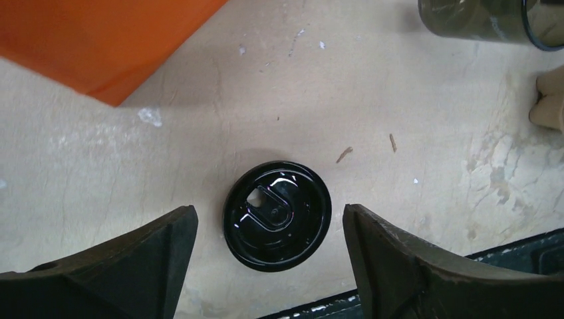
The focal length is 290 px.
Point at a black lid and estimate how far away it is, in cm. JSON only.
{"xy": [275, 232], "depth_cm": 23.8}
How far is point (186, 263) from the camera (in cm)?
13.1
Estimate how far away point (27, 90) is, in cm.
18.4
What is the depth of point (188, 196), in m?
0.22
